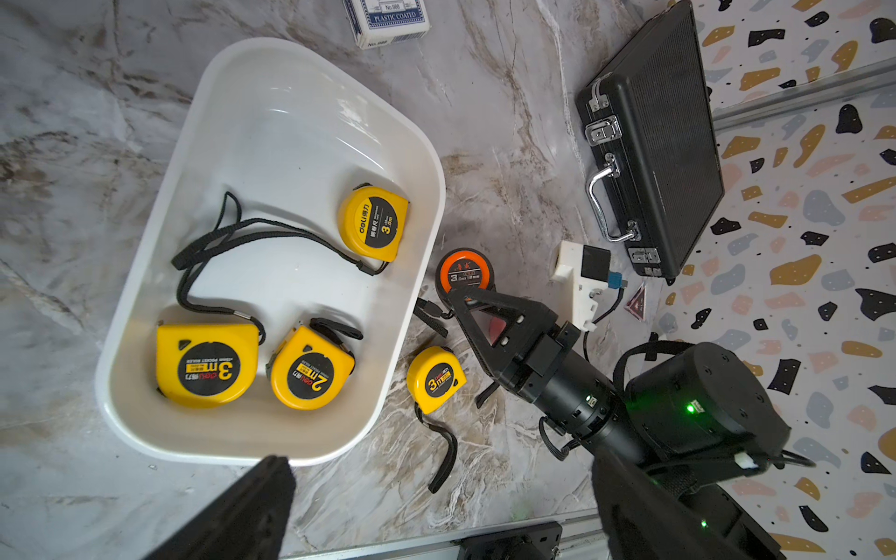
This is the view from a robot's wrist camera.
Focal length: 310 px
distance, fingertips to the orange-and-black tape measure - 0.224 meters
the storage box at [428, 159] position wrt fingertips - left: 0.011 meters / up: 0.063 meters / forward: 0.203 meters
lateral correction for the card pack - left
